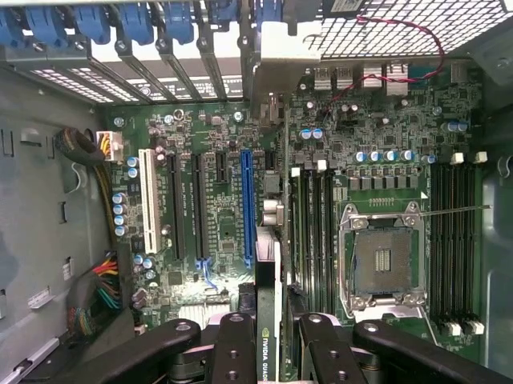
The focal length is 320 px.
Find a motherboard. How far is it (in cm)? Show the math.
Pixel: (364, 180)
Endpoints: (117, 226), (479, 212)
Apparent size = √((479 - 117)² + (226 - 212)²) = 362 px
Physical size ≈ 31.5 cm
Depth = focal length · physical size / apparent size = 320 · 31.5 / 362 = 27.8 cm
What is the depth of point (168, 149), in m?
0.267
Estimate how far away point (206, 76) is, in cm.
20.0
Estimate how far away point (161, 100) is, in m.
0.254
